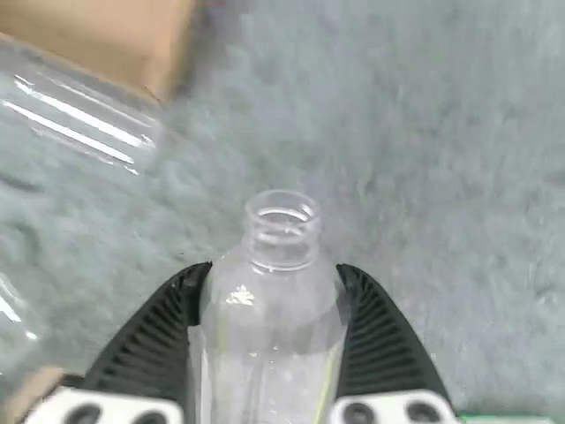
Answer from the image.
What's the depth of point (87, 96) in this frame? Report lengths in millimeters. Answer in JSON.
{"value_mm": 240}
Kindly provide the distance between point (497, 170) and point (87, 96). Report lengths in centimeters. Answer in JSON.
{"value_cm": 27.9}
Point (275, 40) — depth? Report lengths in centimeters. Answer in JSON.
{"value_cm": 25.2}
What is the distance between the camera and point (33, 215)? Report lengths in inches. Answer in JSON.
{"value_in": 9.7}
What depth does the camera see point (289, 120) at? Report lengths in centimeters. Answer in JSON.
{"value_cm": 26.1}
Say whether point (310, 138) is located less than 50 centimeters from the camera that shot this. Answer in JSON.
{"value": true}
